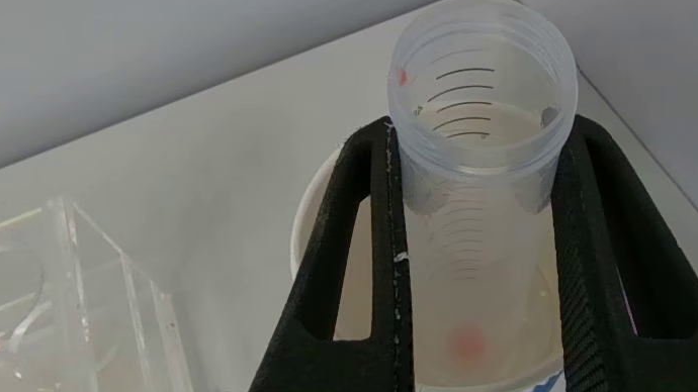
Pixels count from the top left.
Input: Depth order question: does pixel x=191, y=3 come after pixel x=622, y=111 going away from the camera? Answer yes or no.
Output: yes
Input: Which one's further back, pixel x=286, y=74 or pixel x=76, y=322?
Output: pixel x=286, y=74
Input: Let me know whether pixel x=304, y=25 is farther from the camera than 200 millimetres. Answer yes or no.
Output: yes
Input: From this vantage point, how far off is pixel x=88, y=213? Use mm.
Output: 296 millimetres
